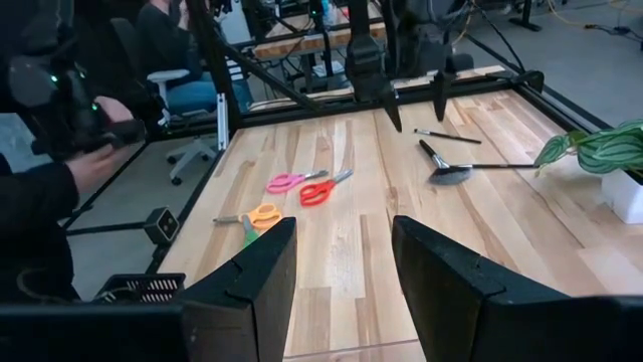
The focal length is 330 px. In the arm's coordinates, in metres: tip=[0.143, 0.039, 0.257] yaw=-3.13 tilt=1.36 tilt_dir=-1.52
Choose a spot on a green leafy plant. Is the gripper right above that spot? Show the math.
Green leafy plant: at (608, 150)
Where the gripper would land: below the image
Error right in the image ≈ 0.298 m
Error up in the image ≈ 0.256 m
Image right, in the arm's axes = (cos(yaw), sin(yaw)) = (cos(-3.13), sin(-3.13)) = (-1.000, -0.012)
Image up, in the arm's axes = (-sin(yaw), cos(yaw)) = (0.012, -1.000)
Move = error right × image right + error up × image up = 0.298 × (-1.000, -0.012) + 0.256 × (0.012, -1.000) = (-0.295, -0.260) m
New position = tip + move = (0.143, 0.039) + (-0.295, -0.260) = (-0.152, -0.221) m
Distance to move = √((-0.295)² + (-0.260)²) = 0.393 m
Lined up (within 0.02 m)? 0.393 ≥ 0.02, so no
